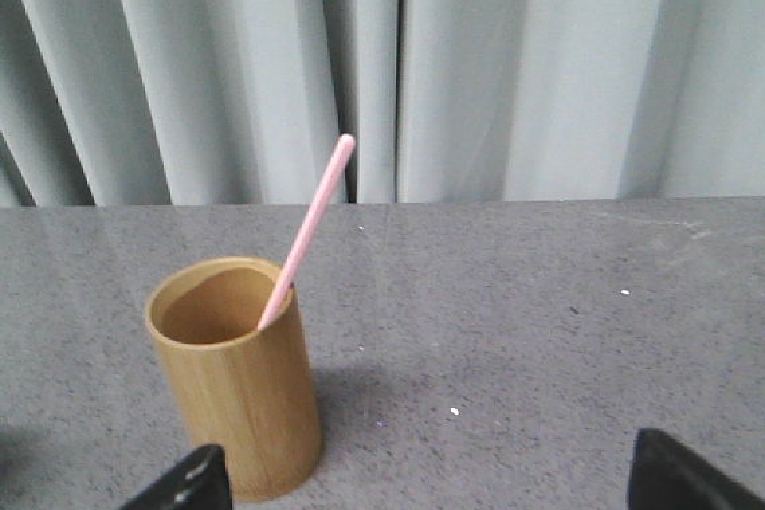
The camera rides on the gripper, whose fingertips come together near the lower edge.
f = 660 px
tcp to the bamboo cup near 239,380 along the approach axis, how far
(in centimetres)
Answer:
21.1 cm
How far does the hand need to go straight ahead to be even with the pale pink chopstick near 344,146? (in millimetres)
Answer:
236 mm
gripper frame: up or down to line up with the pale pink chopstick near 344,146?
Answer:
up
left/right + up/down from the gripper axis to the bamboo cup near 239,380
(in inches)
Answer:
4.0 in to the left, then 3.4 in down
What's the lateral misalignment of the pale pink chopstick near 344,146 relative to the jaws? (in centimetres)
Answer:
4.5 cm to the left
